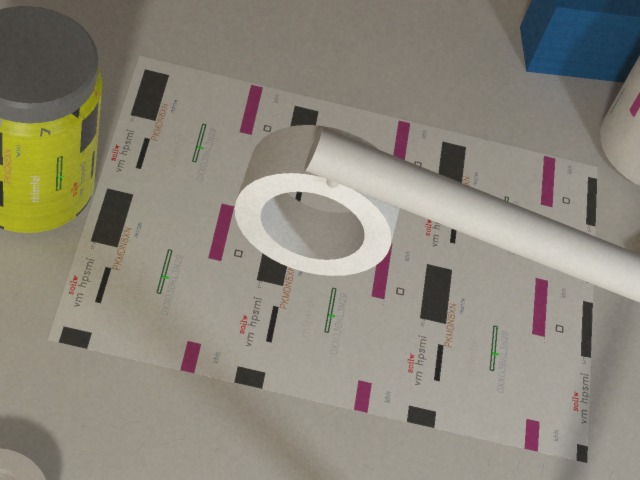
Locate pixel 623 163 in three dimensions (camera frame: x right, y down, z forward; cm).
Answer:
(19.0, -4.8, 82.6)

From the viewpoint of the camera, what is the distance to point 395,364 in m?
0.729

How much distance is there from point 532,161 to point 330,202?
0.139 metres

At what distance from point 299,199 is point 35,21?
0.191 metres

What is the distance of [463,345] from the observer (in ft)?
2.441

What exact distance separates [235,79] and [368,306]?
0.177 m

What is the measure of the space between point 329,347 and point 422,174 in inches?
14.55

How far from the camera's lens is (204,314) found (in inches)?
28.50

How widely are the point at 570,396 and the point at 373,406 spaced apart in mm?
114

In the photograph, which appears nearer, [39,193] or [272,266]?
[39,193]

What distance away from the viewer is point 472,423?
71.7 centimetres

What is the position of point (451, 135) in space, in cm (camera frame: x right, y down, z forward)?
(8.3, -6.6, 83.1)

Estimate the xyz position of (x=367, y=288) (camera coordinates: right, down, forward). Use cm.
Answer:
(2.7, 2.8, 75.4)

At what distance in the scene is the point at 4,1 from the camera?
825mm

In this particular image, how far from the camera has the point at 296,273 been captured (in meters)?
0.750

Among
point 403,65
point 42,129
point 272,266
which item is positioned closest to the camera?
point 42,129

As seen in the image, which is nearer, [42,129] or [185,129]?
[42,129]

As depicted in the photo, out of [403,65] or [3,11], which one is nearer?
[3,11]

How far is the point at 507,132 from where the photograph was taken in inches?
33.14

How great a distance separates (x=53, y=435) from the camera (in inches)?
26.29

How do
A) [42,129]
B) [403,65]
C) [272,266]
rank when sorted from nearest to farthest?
[42,129] → [272,266] → [403,65]

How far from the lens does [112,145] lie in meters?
0.777

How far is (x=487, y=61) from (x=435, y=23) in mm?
44
